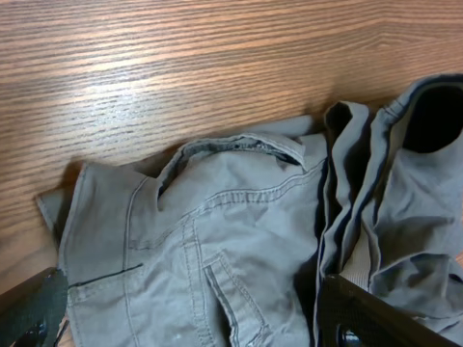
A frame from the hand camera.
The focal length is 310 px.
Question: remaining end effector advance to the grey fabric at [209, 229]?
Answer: 0.116 m

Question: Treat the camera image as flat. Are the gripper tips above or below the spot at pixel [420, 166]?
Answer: below

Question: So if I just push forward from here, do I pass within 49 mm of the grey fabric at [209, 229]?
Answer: nope

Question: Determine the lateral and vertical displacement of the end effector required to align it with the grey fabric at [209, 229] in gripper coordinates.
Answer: right 0.011 m, then down 0.064 m

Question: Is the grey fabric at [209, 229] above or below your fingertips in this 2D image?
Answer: above

